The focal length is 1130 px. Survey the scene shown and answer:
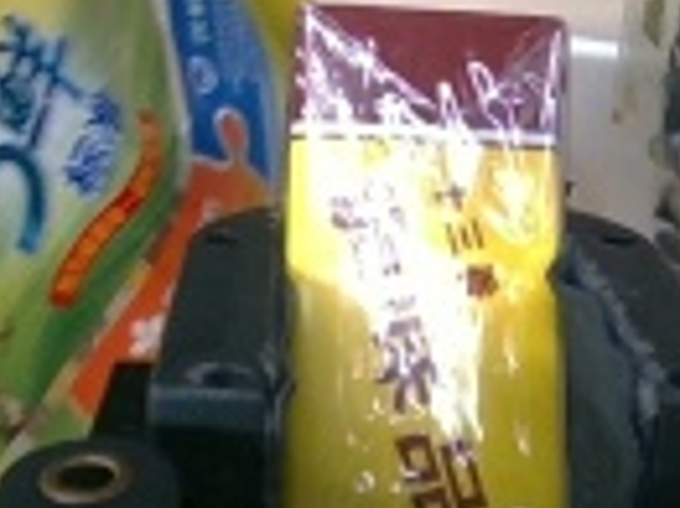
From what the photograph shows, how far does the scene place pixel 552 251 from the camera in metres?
0.101

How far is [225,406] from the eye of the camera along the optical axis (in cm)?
7.6

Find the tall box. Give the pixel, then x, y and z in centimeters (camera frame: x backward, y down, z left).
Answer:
(428, 370), at (-9.7, 1.0, -0.7)

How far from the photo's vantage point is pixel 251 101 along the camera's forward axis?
0.206 metres

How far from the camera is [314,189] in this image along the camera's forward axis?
10.4 cm

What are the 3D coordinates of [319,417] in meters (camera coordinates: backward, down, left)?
(-0.096, 0.014, 0.002)

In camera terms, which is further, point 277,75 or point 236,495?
point 277,75

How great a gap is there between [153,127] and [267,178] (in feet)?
0.119

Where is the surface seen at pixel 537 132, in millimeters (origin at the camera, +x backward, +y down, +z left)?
(-105, -11, -18)

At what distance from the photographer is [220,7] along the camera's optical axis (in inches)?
7.87

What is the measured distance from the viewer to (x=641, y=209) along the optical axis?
0.215 m

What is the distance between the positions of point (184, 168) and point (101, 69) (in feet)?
0.082

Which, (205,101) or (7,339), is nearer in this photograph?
(7,339)

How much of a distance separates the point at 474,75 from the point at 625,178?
112mm

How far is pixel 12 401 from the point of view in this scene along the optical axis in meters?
0.161

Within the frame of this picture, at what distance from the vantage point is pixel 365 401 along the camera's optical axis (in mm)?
97

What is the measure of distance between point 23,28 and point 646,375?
106mm
